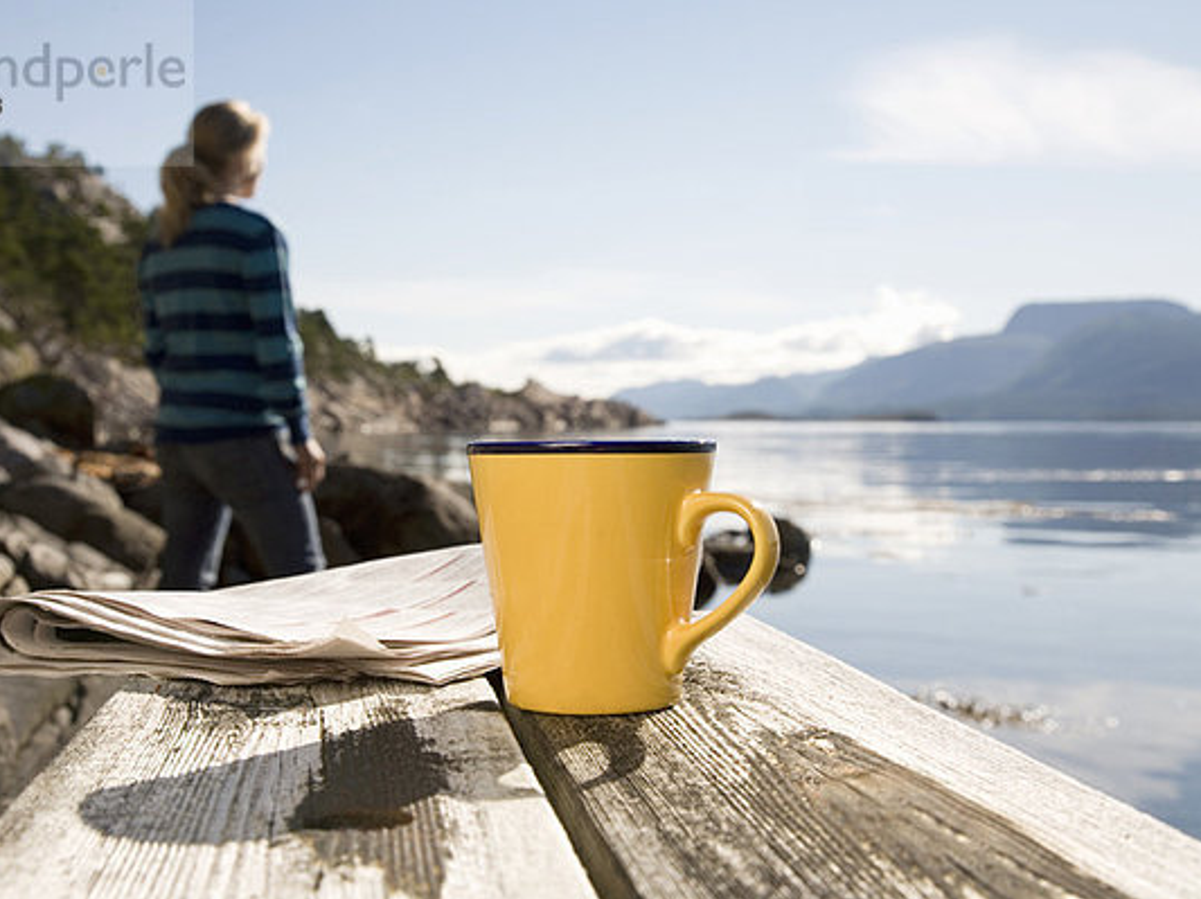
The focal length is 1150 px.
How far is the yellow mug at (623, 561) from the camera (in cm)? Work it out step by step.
Edge pixels: (483, 561), (778, 561)
Physical size ≈ 22.8 cm
Apparent size = 778 - 483 = 295 px
Distance = focal length · physical size / apparent size = 1150 · 22.8 / 295 = 88.9 cm
